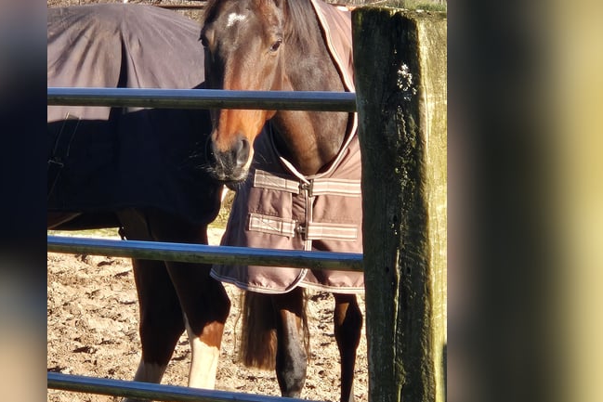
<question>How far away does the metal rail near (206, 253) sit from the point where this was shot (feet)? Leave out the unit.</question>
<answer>9.3</answer>
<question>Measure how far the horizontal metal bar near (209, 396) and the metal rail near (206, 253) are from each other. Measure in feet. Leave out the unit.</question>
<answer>1.1</answer>
